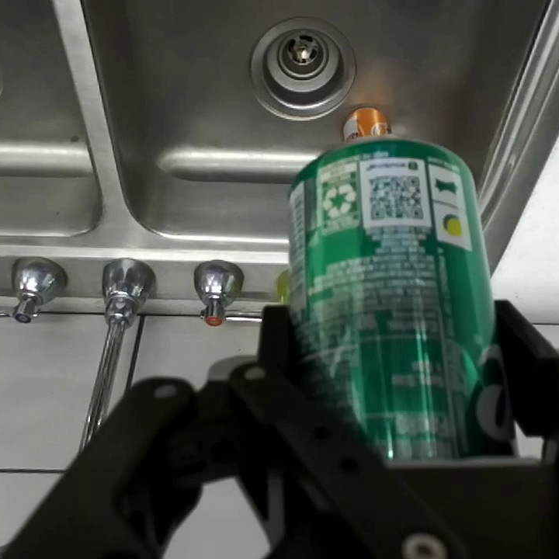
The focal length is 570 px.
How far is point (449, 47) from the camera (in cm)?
57.7
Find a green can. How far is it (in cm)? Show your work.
Position in the image: (392, 305)
Edge pixels: (293, 318), (489, 288)
Size in the image = sqrt((489 - 293)**2 + (318 - 288)**2) = 198 px
Real size ~ 5.1 cm
Distance = focal length * real size / size in the image = 570 * 5.1 / 198 = 14.7 cm
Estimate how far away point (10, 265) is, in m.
0.638
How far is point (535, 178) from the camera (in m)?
0.549
